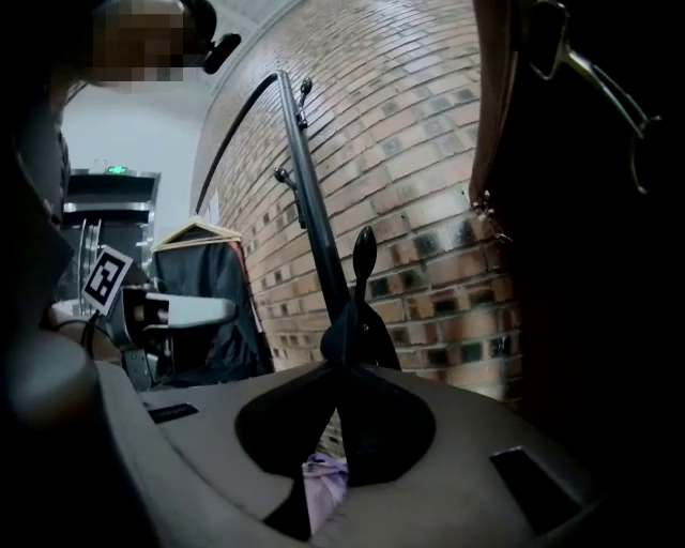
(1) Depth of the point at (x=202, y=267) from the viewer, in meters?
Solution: 0.598 meters
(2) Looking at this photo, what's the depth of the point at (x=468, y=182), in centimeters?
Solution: 24.7 centimeters
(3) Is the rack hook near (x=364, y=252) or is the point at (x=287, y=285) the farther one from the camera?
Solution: the point at (x=287, y=285)
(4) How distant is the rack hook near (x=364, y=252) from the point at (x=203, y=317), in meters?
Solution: 0.179 meters
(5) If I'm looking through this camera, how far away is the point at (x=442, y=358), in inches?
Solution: 11.8 inches
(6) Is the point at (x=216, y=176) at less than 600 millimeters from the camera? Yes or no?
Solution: no
